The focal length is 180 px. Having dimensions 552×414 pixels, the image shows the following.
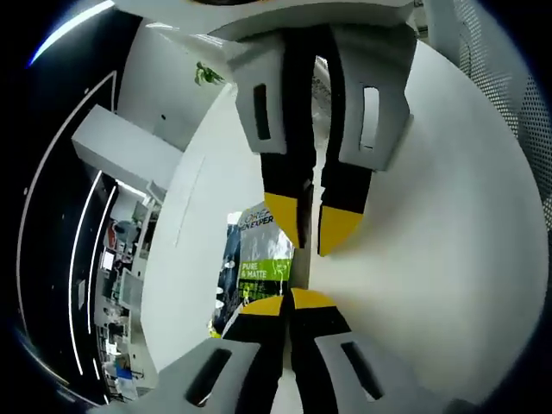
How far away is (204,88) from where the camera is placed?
2169mm

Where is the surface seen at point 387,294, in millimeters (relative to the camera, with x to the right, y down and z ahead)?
(63, 51, 86)

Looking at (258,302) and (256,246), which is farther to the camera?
(256,246)

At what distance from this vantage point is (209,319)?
19.4 cm

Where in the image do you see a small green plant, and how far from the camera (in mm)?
[205, 74], 734 mm

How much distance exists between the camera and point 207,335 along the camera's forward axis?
185mm

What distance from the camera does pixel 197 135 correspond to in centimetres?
88.7

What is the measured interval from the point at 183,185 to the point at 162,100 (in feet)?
9.723

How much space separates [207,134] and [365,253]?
2.382ft

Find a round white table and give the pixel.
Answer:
(448, 224)

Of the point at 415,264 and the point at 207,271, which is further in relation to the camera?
the point at 207,271

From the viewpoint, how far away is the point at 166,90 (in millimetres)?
2097

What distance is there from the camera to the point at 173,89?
82.94 inches

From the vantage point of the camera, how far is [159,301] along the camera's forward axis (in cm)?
38.1

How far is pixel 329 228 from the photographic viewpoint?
93 millimetres

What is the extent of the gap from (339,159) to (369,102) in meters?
0.131

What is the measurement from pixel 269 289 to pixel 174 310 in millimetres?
296

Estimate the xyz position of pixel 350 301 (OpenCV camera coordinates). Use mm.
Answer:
(45, 60, 100)

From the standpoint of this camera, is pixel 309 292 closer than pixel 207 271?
Yes
